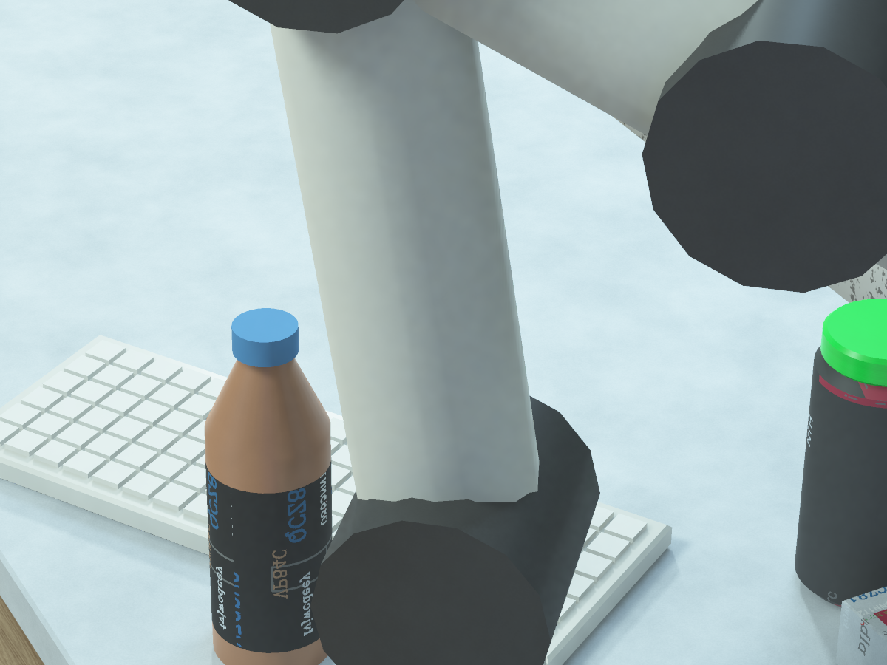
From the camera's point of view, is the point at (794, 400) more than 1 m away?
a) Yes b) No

a

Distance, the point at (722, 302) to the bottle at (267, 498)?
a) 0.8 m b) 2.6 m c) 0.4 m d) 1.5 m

c

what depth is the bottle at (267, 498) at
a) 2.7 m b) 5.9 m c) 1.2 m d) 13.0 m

c

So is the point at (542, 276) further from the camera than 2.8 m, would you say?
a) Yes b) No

b

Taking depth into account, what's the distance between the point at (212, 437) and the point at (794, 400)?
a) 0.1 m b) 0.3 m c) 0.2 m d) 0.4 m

d

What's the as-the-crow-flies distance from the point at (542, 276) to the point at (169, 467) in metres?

0.3 m

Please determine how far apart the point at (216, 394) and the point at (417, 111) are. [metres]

0.5 m

